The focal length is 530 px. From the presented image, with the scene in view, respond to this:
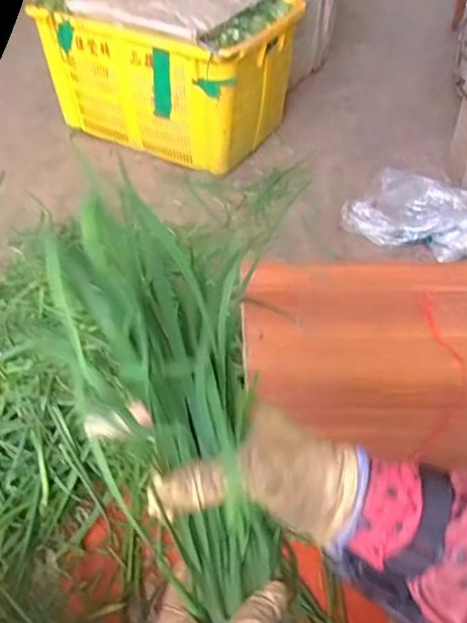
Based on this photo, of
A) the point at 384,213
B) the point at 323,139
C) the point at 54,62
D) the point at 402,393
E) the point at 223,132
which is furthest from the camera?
the point at 323,139

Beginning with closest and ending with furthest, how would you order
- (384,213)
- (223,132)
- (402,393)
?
(402,393), (384,213), (223,132)

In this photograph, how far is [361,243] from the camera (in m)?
1.374

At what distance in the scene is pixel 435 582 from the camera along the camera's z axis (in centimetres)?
29.7

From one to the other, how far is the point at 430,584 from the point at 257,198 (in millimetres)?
1308

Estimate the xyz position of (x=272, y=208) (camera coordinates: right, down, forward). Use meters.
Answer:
(0.112, -0.293, 1.515)

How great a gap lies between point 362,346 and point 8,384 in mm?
583

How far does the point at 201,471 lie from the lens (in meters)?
0.279

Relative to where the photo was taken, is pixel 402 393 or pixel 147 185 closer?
pixel 402 393

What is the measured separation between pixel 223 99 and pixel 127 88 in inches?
13.44

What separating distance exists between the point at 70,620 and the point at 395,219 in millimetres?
1094

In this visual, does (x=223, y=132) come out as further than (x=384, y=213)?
Yes

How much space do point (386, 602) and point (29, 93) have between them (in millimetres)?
2309

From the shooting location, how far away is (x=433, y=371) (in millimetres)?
691

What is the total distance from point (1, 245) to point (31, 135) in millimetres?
807

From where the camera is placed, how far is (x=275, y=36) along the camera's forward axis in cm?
152.1

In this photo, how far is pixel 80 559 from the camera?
78.1 cm

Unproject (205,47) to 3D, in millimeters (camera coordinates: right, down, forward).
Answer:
(-70, -661, 1345)

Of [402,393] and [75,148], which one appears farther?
[75,148]

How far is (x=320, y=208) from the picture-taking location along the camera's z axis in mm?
1557

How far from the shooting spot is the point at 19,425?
86.5 centimetres

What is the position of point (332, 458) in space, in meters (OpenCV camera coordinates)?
(0.057, 0.084, 0.302)

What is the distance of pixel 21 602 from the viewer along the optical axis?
72.5 centimetres
